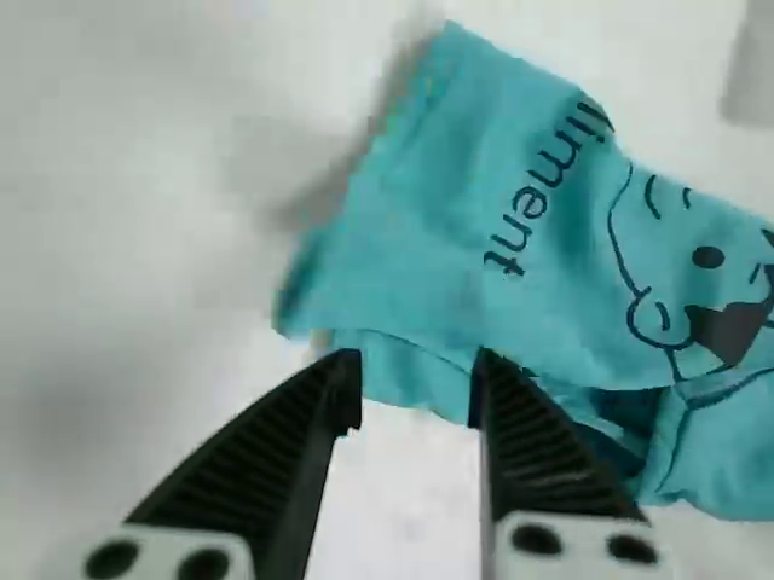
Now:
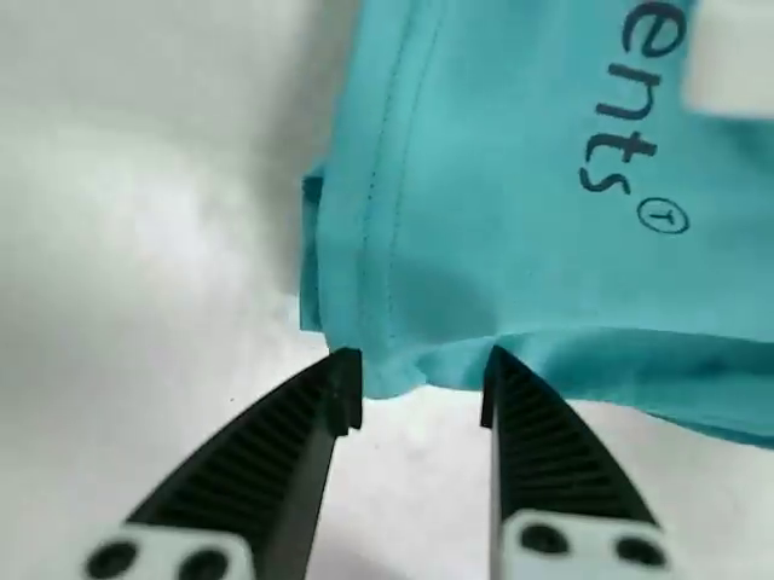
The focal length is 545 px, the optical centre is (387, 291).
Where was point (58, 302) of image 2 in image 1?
[153, 370]
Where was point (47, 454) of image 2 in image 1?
[105, 501]
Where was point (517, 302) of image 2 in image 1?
[461, 380]
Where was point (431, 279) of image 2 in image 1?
[405, 362]
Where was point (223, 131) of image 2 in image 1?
[284, 263]
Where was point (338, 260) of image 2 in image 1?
[345, 345]
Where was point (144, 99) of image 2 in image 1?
[241, 243]
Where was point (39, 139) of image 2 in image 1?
[173, 262]
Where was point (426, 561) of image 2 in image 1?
out of view
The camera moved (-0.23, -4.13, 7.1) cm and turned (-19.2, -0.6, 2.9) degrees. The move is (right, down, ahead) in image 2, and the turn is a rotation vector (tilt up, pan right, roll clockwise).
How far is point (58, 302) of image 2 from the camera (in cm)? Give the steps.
In image 1: (153, 370)
Lens distortion: small
With the camera's turn undone = (153, 370) rotated by (19.2, 0.6, -2.9) degrees = (158, 197)
Disparity in y = 197 - 302 = -105 px
Pixels from centre = 197 - 291 = -94 px
Depth = (focal length × move down - pixels from centre × move ahead) / disparity = (545 × (-4.13) - (-94) × 7.1) / (-105) = (-2250.85 - (-667.4)) / (-105) = -1583.45 / (-105) = 15.1 cm
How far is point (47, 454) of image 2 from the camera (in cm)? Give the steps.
In image 1: (105, 501)
Lens distortion: small
With the camera's turn undone = (105, 501) rotated by (19.2, 0.6, -2.9) degrees = (137, 321)
Disparity in y = 321 - 454 = -133 px
Pixels from centre = 321 - 291 = 30 px
Depth = (focal length × move down - pixels from centre × move ahead) / disparity = (545 × (-4.13) - 30 × 7.1) / (-133) = (-2250.85 - 213) / (-133) = -2463.85 / (-133) = 18.5 cm
